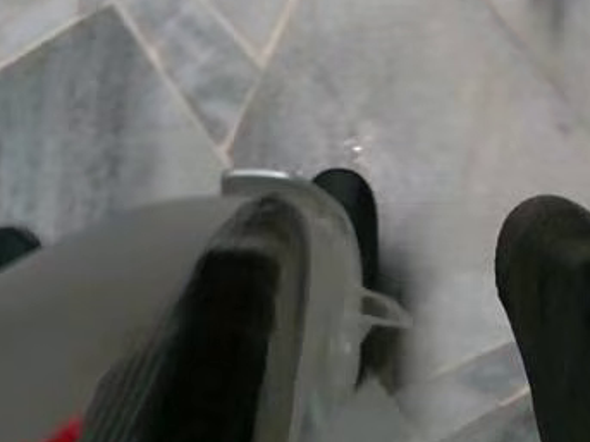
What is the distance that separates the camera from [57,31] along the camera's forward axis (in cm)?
64.1

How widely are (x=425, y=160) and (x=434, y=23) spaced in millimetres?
123

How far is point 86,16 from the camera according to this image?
25.09 inches

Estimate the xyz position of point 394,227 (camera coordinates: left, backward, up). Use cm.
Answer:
(-8.8, -61.2, -0.6)

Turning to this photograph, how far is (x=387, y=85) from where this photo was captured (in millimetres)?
609

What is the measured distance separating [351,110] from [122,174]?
0.703ft

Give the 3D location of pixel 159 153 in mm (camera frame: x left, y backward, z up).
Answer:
(122, -634, 61)

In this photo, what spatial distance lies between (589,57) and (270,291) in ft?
1.963

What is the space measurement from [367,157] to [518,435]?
279mm

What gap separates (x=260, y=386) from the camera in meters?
0.064

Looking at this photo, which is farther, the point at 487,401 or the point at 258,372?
the point at 487,401

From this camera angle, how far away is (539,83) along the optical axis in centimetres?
59.5

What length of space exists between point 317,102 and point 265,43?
0.231 feet

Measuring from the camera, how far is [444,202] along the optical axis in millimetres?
607

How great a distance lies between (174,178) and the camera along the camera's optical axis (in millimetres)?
634

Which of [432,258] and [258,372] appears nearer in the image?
[258,372]

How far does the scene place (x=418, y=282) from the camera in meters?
0.611

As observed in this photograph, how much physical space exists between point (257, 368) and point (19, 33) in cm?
65.7

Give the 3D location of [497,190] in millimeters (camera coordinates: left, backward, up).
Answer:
(-179, -602, 27)

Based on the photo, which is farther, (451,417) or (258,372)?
(451,417)

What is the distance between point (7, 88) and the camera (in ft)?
2.123
